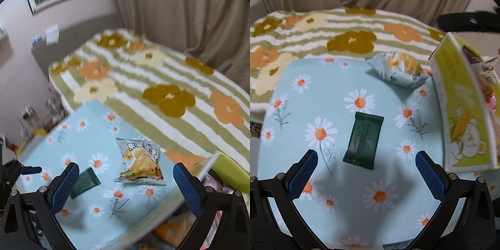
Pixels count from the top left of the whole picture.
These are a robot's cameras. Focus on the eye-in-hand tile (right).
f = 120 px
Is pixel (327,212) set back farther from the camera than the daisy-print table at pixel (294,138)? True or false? false
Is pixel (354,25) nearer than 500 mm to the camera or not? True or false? false
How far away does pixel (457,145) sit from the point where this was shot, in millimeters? 196 mm
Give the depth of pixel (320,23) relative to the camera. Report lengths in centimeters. 59.6 cm
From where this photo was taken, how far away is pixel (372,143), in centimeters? 22.3 cm
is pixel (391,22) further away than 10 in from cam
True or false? true
